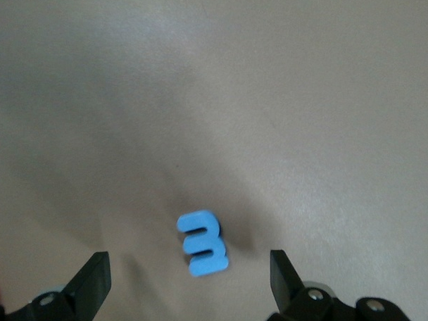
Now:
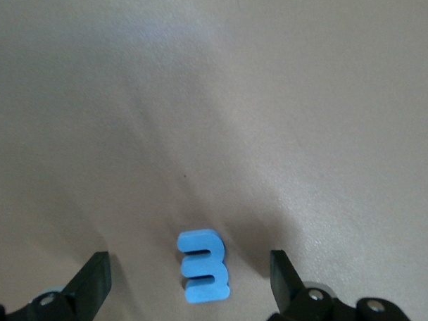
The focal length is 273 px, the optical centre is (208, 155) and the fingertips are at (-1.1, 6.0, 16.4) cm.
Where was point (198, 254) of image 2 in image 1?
[197, 233]
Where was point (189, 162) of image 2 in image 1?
[180, 154]
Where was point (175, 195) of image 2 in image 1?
[170, 182]
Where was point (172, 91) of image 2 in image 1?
[158, 94]
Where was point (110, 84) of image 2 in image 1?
[103, 94]
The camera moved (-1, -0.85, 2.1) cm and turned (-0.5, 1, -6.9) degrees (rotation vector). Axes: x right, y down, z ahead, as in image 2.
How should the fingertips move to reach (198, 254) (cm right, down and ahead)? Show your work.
Match in image 1: (197, 233)
Lens distortion: small
Without the rotation = (197, 233) rotated by (0.5, -1, 6.9) degrees = (183, 228)
Disparity in y = 228 - 254 = -26 px
Pixels from centre = 228 - 155 = 73 px
Depth = (focal length * move down - pixels from centre * move ahead) / disparity = (273 * (-0.85) - 73 * 2.1) / (-26) = (-232.05 - 153.3) / (-26) = -385.35 / (-26) = 14.8 cm
Right of the camera = (x - centre x) * depth / focal length = (198 - 208) * 14.8 / 273 = -0.5 cm
Down from the camera = (y - centre y) * depth / focal length = (254 - 155) * 14.8 / 273 = 5.4 cm
Offset = (right, down, depth) - fingertips = (-0.5, 5.4, 14.8) - (-1.1, 6.0, 16.4) = (0.6, -0.6, -1.6) cm
Would closing now pinch that exact spot? yes
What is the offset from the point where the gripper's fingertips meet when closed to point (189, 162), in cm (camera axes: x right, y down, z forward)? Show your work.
Match in image 1: (180, 154)
Lens distortion: small
Without the rotation = (180, 154) rotated by (0.5, -1, 6.9) degrees = (176, 148)
Disparity in y = 148 - 162 = -14 px
Pixels from centre = 148 - 155 = -7 px
Depth = (focal length * move down - pixels from centre * move ahead) / disparity = (273 * (-0.85) - (-7) * 2.1) / (-14) = (-232.05 - (-14.7)) / (-14) = -217.35 / (-14) = 15.5 cm
Right of the camera = (x - centre x) * depth / focal length = (189 - 208) * 15.5 / 273 = -1.1 cm
Down from the camera = (y - centre y) * depth / focal length = (162 - 155) * 15.5 / 273 = 0.4 cm
Offset = (right, down, depth) - fingertips = (-1.1, 0.4, 15.5) - (-1.1, 6.0, 16.4) = (0.0, -5.6, -0.9) cm
Would closing now pinch that exact spot? no
